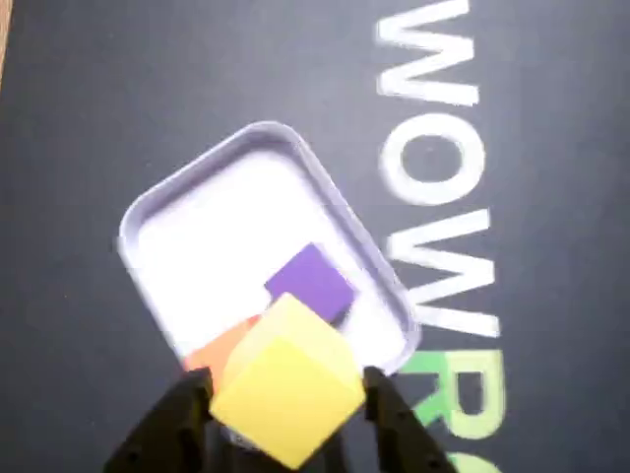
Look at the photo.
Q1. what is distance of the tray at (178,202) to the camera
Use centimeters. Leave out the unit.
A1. 16.8

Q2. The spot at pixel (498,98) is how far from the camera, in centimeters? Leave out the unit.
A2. 16.9

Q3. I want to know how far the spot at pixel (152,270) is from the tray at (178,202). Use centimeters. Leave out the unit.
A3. 3.5

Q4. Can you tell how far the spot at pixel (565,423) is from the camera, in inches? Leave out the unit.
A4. 5.8

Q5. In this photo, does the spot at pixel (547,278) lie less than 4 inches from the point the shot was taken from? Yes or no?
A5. No

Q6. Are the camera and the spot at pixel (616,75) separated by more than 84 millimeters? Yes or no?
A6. Yes

